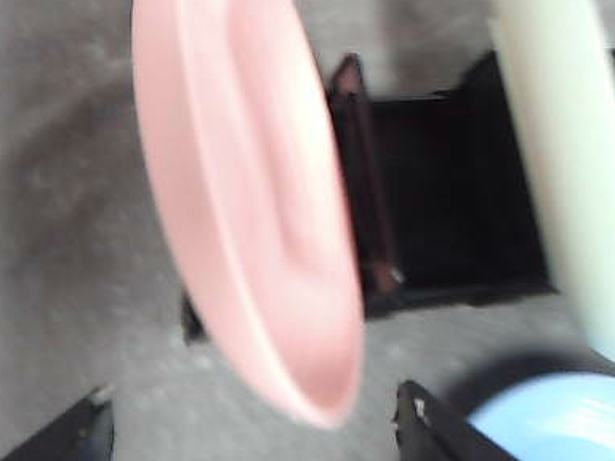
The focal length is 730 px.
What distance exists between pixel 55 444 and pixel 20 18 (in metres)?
0.315

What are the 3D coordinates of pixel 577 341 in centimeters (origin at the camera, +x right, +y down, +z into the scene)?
(14.8, 6.1, 41.2)

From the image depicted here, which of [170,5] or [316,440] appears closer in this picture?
[170,5]

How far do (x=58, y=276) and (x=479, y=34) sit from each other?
28.0 cm

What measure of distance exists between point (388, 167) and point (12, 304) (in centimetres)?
20.1

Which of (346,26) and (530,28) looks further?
(346,26)

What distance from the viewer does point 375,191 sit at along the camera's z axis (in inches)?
12.19

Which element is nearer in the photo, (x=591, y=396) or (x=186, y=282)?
(x=186, y=282)

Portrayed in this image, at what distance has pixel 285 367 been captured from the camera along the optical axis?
0.229 m

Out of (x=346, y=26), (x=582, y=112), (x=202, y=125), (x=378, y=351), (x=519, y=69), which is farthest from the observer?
(x=346, y=26)

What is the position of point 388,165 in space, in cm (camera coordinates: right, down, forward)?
(4.3, -3.4, 39.0)

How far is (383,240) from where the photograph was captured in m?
0.307

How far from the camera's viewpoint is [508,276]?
1.158ft

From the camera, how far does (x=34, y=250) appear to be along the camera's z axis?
333mm

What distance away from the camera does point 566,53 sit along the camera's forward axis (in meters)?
0.245

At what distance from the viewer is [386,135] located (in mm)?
391

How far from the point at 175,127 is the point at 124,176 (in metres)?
0.170

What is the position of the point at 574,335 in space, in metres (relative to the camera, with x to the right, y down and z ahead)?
(0.146, 0.058, 0.413)

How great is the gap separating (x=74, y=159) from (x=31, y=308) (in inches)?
2.97

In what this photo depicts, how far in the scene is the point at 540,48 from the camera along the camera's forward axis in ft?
0.826

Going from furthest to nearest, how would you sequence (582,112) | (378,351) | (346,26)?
(346,26) → (378,351) → (582,112)

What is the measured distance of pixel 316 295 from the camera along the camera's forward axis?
30.3cm

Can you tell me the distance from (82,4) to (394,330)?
23.4 centimetres
